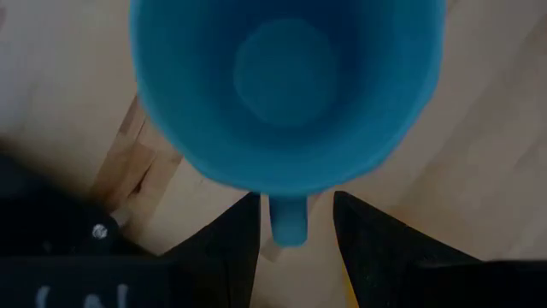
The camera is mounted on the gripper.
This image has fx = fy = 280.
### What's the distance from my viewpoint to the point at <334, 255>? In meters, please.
Approximately 0.20 m.

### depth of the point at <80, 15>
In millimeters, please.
Approximately 165 mm.

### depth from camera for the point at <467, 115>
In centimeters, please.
Approximately 18 cm.

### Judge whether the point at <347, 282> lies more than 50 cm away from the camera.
No.

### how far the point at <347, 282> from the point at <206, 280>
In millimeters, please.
Approximately 190 mm.

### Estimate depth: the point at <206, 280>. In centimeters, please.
Approximately 4 cm.

